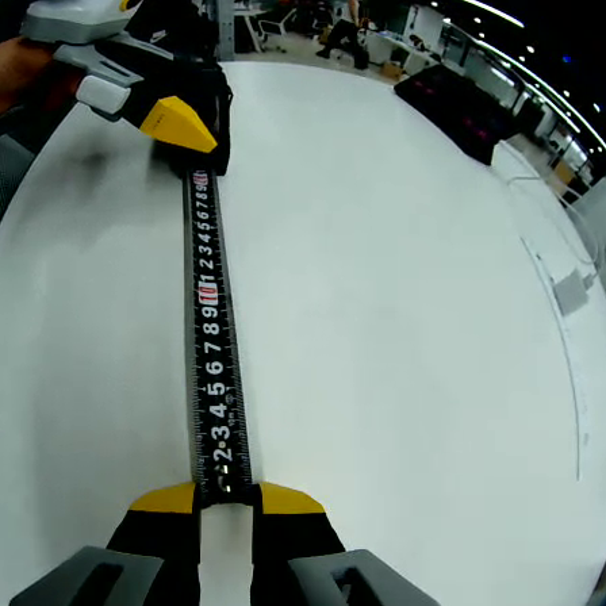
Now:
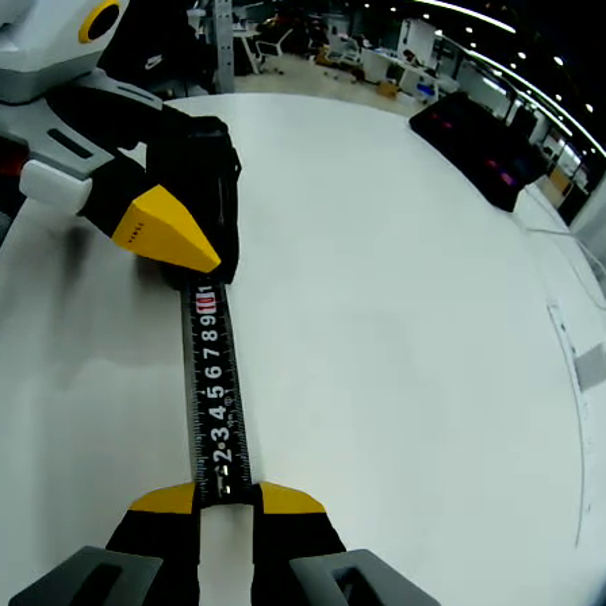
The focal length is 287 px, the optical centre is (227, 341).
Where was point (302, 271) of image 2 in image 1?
[287, 173]
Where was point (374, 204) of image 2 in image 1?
[350, 139]
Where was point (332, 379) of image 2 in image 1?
[311, 239]
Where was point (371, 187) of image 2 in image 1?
[350, 129]
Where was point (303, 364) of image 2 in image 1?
[287, 227]
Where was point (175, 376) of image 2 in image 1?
[182, 234]
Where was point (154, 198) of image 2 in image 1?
[173, 101]
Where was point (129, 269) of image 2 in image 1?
[147, 173]
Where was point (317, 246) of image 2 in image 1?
[299, 160]
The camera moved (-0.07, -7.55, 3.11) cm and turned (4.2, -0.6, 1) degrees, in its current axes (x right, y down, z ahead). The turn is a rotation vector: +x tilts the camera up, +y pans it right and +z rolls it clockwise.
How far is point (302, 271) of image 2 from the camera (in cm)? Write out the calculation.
Match in image 1: (287, 173)
Lens distortion: too large to triangulate
Depth ≈ 17.6 cm
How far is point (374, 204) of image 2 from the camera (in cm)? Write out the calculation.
Match in image 1: (350, 139)
Lens distortion: too large to triangulate
Depth ≈ 20.5 cm
